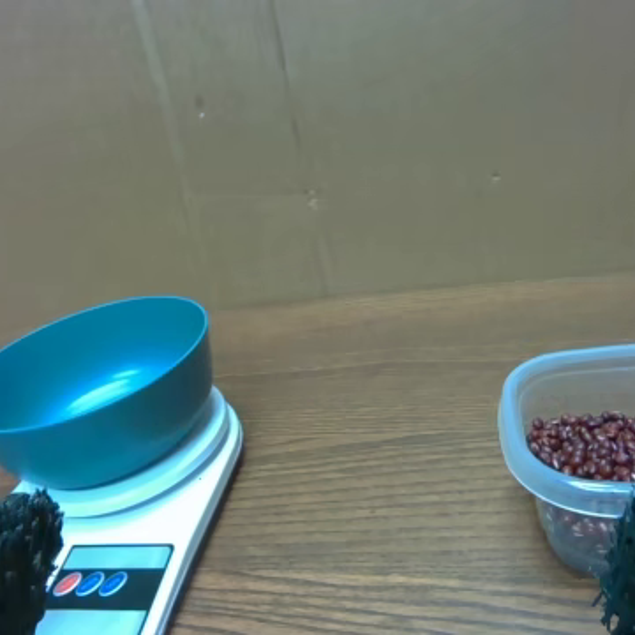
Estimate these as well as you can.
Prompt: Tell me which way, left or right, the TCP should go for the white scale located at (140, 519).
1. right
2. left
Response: 2

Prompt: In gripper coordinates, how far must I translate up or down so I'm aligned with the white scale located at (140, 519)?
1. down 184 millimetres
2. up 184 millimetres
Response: 1

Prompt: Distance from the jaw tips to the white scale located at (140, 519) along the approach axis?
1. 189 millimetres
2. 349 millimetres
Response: 1

